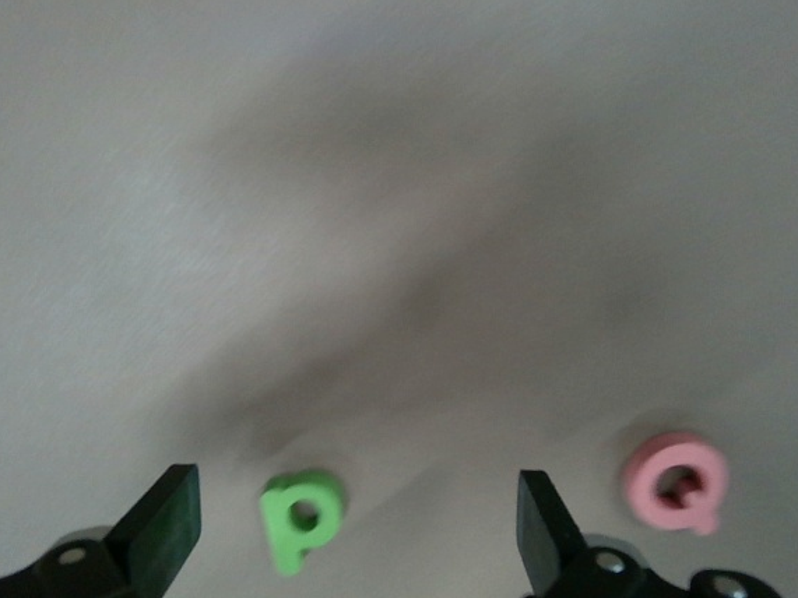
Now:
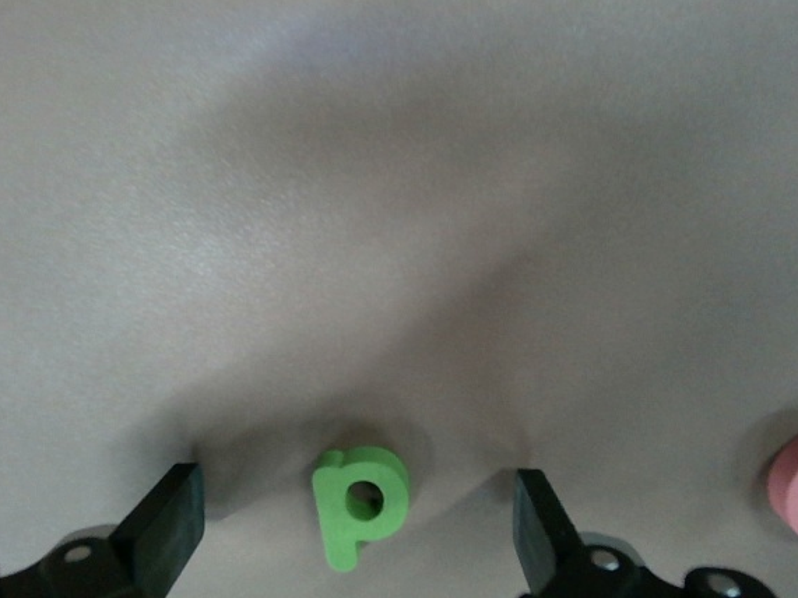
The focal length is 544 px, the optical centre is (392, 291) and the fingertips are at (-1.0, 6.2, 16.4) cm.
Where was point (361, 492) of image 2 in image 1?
[301, 508]
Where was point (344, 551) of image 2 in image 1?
[289, 559]
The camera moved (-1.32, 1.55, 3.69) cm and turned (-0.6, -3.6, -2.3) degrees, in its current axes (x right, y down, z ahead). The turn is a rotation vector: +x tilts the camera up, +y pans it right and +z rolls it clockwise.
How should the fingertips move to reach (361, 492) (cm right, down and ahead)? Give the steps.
Same point in image 1: (301, 508)
Lens distortion: small
Without the rotation = (301, 508) rotated by (0.6, 3.6, 2.3) degrees = (328, 496)
Parallax in x = 328 - 361 = -33 px
Pixels from centre = 328 - 392 = -64 px
Depth = (focal length * move right - pixels from centre * move ahead) / parallax = (544 * (-1.32) - (-64) * 3.69) / (-33) = (-718.08 - (-236.16)) / (-33) = -481.92 / (-33) = 14.6 cm
Right of the camera = (x - centre x) * depth / focal length = (361 - 392) * 14.6 / 544 = -0.8 cm
Down from the camera = (y - centre y) * depth / focal length = (492 - 291) * 14.6 / 544 = 5.4 cm
Offset = (right, down, depth) - fingertips = (-0.8, 5.4, 14.6) - (-1.0, 6.2, 16.4) = (0.2, -0.8, -1.8) cm
Between the fingers? yes
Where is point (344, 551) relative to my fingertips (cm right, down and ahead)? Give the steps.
Same point in image 1: (289, 559)
Lens distortion: small
Without the rotation = (289, 559) rotated by (0.6, 3.6, 2.3) degrees = (314, 546)
Parallax in x = 314 - 344 = -30 px
Pixels from centre = 314 - 392 = -78 px
Depth = (focal length * move right - pixels from centre * move ahead) / parallax = (544 * (-1.32) - (-78) * 3.69) / (-30) = (-718.08 - (-287.82)) / (-30) = -430.26 / (-30) = 14.3 cm
Right of the camera = (x - centre x) * depth / focal length = (344 - 392) * 14.3 / 544 = -1.3 cm
Down from the camera = (y - centre y) * depth / focal length = (551 - 291) * 14.3 / 544 = 6.8 cm
Offset = (right, down, depth) - fingertips = (-1.3, 6.8, 14.3) - (-1.0, 6.2, 16.4) = (-0.3, 0.6, -2.1) cm
Between the fingers? yes
